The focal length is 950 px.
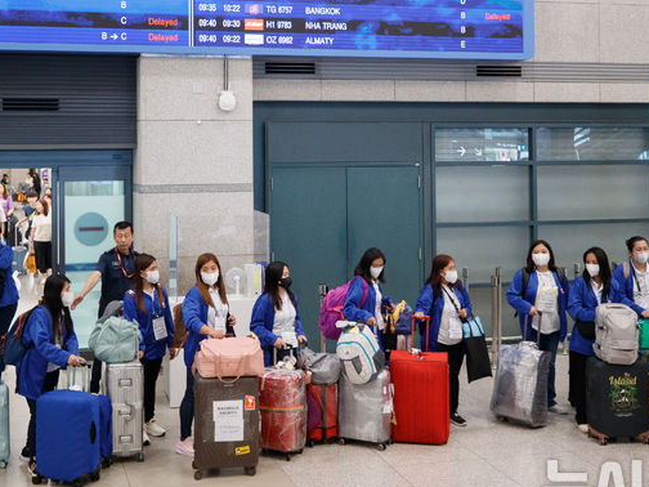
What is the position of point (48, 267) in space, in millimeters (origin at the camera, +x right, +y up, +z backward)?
(-2953, -255, -10085)

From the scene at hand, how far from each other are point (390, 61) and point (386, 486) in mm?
5560

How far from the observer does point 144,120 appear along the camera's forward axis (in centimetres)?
965

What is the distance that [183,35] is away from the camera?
948 cm

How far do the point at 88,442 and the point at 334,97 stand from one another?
5.39 metres

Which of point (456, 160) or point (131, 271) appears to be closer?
point (131, 271)

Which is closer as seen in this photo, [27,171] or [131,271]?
[131,271]

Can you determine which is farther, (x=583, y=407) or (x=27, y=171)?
(x=27, y=171)

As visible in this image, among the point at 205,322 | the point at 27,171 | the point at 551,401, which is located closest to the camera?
the point at 205,322

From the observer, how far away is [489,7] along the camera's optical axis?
10.3 metres

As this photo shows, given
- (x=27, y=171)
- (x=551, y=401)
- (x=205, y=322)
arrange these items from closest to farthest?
(x=205, y=322) → (x=551, y=401) → (x=27, y=171)

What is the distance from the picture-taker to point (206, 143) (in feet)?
32.1

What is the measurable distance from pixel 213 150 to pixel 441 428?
161 inches

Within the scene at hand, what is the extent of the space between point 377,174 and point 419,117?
824 millimetres

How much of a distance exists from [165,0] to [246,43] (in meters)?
0.92

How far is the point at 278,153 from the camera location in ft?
34.2

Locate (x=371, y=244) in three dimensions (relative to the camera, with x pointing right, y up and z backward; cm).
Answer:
(53, -1, -1066)

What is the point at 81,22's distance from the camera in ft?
30.1

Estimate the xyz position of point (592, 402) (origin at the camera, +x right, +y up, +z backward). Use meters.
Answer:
(2.02, -1.20, -7.22)

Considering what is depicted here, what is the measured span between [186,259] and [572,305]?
3.73 m

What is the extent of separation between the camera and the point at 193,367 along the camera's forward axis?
21.9 feet

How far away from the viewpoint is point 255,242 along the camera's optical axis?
373 inches

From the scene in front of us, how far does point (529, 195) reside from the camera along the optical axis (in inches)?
445
